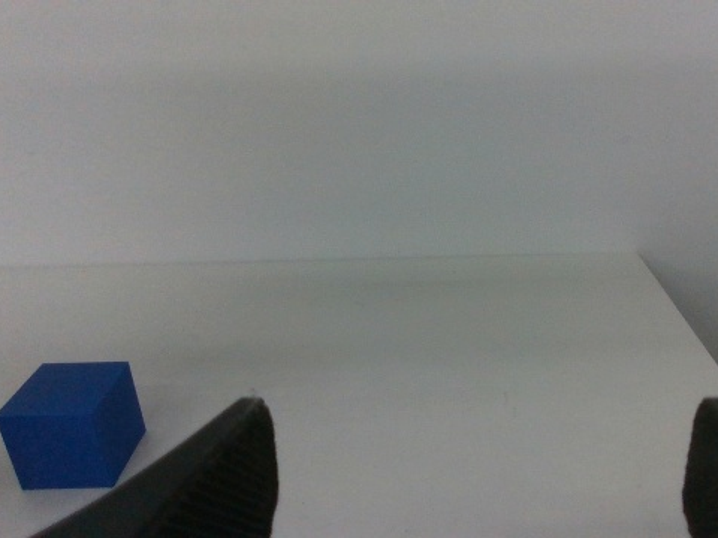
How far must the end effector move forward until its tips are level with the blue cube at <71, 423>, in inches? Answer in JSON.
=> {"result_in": 7.9}
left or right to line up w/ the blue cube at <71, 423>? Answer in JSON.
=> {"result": "left"}
